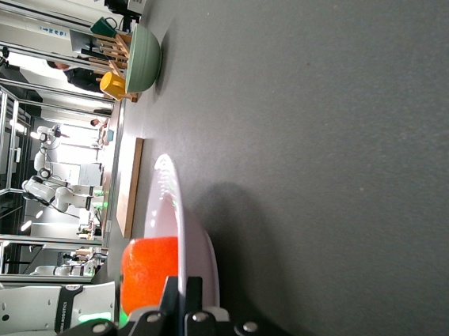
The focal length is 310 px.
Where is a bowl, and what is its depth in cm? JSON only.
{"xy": [145, 57], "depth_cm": 56.2}
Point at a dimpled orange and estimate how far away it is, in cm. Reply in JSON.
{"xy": [149, 258], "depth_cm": 20.6}
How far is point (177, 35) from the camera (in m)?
0.471
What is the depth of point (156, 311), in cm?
12.4
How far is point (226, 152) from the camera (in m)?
0.240
